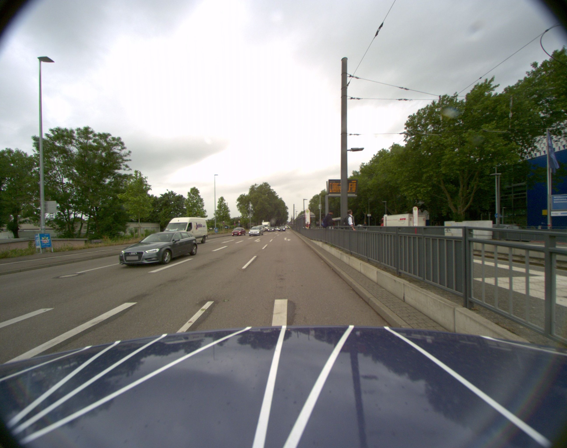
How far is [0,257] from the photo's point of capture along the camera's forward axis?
10.6 metres

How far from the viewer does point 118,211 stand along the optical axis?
98.9ft

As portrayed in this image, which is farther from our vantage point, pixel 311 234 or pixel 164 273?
pixel 311 234

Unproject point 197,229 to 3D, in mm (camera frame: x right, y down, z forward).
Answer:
(-8180, 321, 18689)

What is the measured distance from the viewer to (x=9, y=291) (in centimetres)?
589

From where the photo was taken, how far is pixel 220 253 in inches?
497

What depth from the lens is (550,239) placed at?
1119cm

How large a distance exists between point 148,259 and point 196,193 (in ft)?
95.8

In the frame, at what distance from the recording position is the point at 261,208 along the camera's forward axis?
69.9 meters

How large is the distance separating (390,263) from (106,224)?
125ft

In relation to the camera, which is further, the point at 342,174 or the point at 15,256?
the point at 15,256

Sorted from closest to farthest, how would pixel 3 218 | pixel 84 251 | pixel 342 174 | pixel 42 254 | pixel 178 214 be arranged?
pixel 342 174, pixel 42 254, pixel 84 251, pixel 3 218, pixel 178 214

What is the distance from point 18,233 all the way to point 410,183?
60893 mm

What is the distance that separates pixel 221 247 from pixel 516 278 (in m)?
15.9

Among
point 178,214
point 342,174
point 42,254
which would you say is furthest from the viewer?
point 178,214

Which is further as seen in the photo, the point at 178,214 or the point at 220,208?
the point at 178,214

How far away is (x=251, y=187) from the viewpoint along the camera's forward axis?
7487 cm

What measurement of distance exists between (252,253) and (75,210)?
105ft

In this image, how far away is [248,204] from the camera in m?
75.6

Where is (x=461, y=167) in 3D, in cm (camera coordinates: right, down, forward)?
(2088, -692, 2354)

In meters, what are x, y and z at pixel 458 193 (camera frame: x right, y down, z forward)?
(30.66, -5.73, 35.16)

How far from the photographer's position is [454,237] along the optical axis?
1716 cm

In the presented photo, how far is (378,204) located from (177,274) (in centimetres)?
5591
